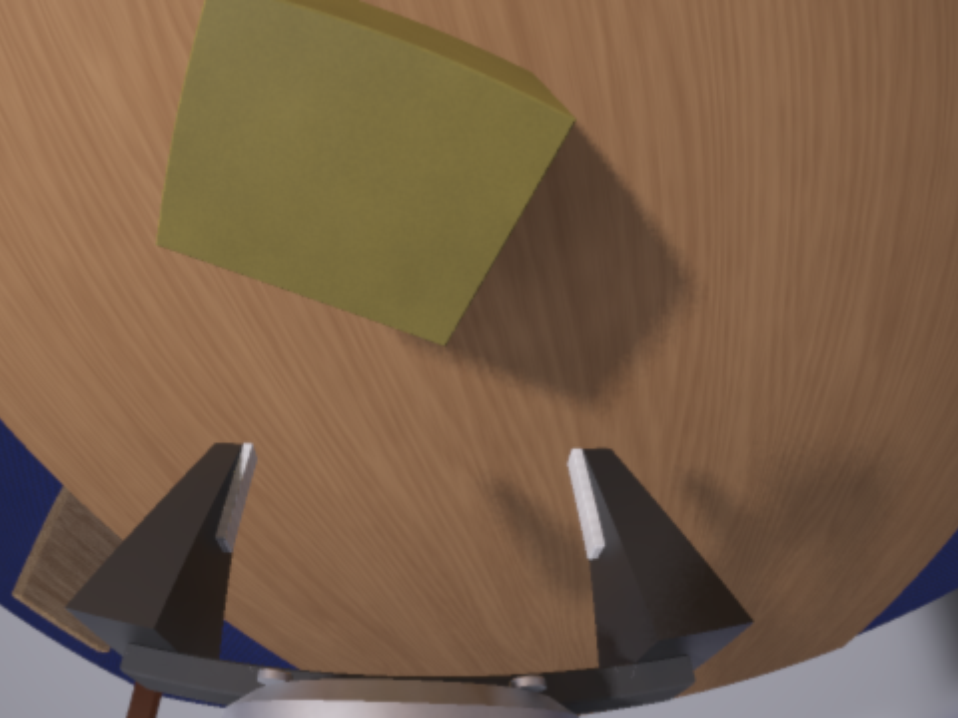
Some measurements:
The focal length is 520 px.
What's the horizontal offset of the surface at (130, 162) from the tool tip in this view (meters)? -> 0.091 m to the left, roughly.
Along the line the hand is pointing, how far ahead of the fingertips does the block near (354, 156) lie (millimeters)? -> Still 15 mm.
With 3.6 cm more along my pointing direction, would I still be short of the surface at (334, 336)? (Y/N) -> Y
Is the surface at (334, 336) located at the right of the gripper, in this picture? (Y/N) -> N
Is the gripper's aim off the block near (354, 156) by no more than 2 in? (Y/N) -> N
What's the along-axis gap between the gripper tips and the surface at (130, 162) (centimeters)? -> Close to 7.2 cm.
